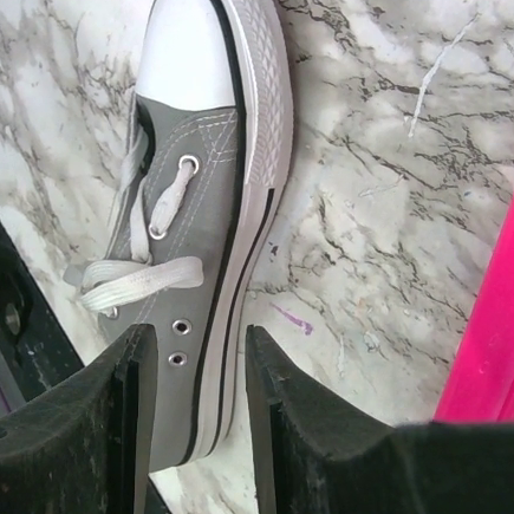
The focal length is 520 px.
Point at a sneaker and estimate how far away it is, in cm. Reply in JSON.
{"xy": [209, 135], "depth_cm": 20.5}
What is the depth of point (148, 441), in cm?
12.7
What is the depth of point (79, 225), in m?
0.38
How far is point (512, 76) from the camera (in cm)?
16.0
